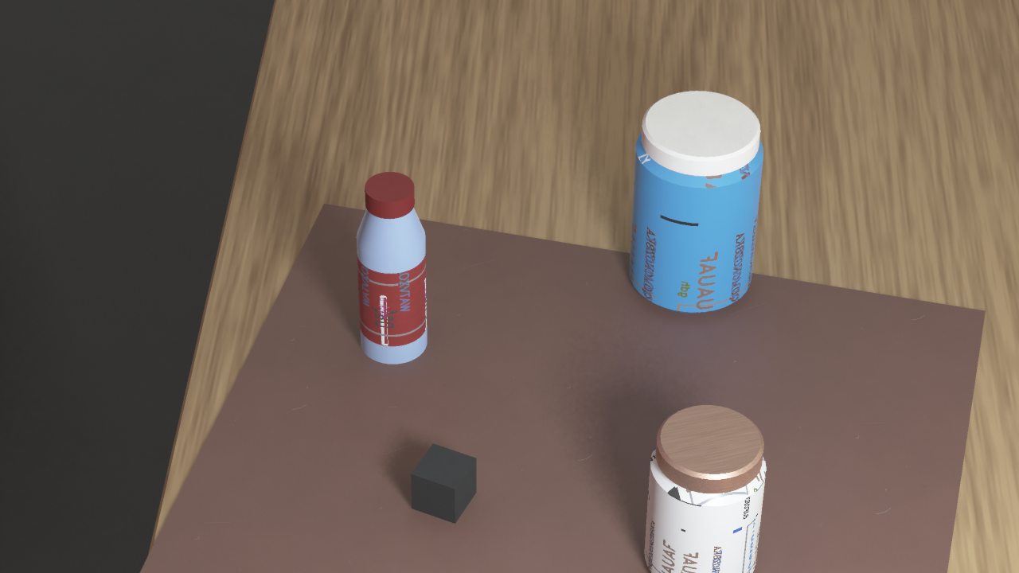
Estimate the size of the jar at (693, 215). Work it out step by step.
Physical size ≈ 14.2 cm
Opposite edges: (684, 312), (705, 91)
Size in the image = sqrt((705 - 684)^2 + (312 - 91)^2) = 222 px
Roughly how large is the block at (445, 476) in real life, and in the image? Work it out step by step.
Physical size ≈ 4.0 cm
Opposite edges: (432, 515), (454, 451)
Size in the image = sqrt((454 - 432)^2 + (515 - 451)^2) = 68 px
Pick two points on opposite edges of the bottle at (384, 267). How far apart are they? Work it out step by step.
Physical size ≈ 4.2 cm
Opposite edges: (358, 268), (425, 267)
Size in the image = sqrt((425 - 358)^2 + (268 - 267)^2) = 67 px
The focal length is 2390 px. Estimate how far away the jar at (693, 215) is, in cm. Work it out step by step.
Depth = focal length * physical size / size in the image = 2390 * 14.2 / 222 = 152.9 cm
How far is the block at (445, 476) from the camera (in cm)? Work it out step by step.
Depth = focal length * physical size / size in the image = 2390 * 4.0 / 68 = 140.6 cm
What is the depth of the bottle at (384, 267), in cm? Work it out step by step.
Depth = focal length * physical size / size in the image = 2390 * 4.2 / 67 = 149.8 cm
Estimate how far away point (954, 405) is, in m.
1.488
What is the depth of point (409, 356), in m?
1.512
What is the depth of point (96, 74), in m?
2.802
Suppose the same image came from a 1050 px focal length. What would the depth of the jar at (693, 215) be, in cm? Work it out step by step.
Depth = focal length * physical size / size in the image = 1050 * 14.2 / 222 = 67.2 cm
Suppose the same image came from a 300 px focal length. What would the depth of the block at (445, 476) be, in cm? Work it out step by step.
Depth = focal length * physical size / size in the image = 300 * 4.0 / 68 = 17.6 cm
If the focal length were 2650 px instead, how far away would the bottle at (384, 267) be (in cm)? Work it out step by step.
Depth = focal length * physical size / size in the image = 2650 * 4.2 / 67 = 166.1 cm
